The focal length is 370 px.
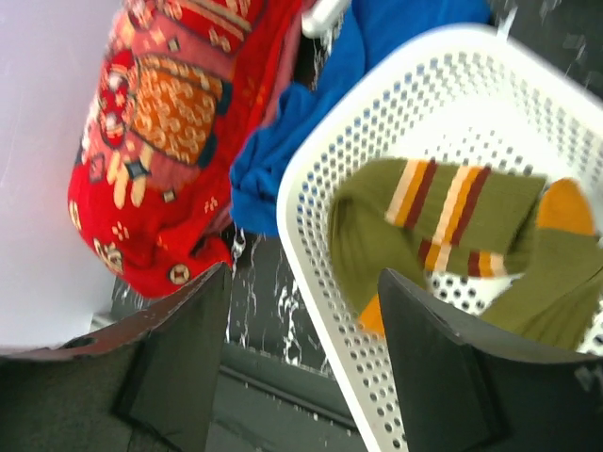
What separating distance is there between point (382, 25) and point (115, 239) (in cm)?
45.2

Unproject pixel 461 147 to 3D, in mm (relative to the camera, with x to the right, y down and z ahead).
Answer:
(146, -78, 345)

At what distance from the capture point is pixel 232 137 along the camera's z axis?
0.536 meters

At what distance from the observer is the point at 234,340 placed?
498 millimetres

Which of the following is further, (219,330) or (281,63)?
(281,63)

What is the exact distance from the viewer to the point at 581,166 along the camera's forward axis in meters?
0.258

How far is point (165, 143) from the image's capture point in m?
0.496

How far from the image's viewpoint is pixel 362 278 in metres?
0.343

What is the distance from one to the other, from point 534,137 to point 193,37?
41.6cm

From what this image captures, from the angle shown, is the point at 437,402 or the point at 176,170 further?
the point at 176,170

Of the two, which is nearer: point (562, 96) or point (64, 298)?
point (562, 96)

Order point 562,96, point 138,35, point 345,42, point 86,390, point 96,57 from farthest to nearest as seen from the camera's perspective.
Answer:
point 96,57 > point 138,35 > point 345,42 > point 562,96 > point 86,390

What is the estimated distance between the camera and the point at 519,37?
33.6cm

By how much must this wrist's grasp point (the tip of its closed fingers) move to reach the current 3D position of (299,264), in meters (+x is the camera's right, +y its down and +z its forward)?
(-0.004, 0.012, 0.187)

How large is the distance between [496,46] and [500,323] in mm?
203

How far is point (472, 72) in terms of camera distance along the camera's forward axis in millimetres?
305

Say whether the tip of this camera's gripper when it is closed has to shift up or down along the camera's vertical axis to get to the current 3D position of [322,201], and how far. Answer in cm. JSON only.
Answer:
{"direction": "up", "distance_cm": 5.0}

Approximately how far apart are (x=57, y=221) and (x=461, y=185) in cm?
76.9

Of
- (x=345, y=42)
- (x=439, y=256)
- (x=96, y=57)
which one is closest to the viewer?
(x=439, y=256)

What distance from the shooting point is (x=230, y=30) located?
48.7 cm

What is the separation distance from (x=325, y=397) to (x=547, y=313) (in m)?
0.233

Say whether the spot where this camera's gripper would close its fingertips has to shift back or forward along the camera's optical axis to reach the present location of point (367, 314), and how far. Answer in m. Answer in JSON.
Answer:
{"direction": "forward", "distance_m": 0.175}

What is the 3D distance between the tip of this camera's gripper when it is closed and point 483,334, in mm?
80

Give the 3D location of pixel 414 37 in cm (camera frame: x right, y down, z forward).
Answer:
(11.7, -20.8, 39.4)

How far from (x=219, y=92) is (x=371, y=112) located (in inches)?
10.02

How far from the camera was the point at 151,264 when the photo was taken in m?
0.546

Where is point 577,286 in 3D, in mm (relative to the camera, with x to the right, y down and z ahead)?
(185, 39, 248)
